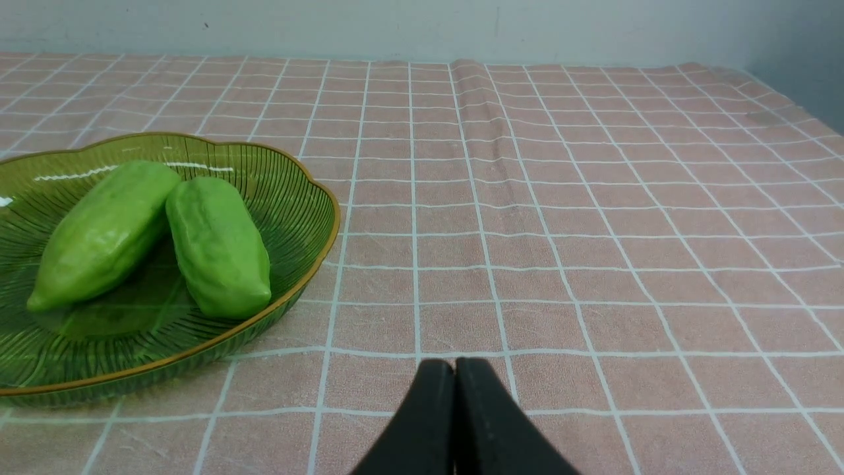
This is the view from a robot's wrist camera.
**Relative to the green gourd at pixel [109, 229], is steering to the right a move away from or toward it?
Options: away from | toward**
away from

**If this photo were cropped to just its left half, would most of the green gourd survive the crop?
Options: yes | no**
yes

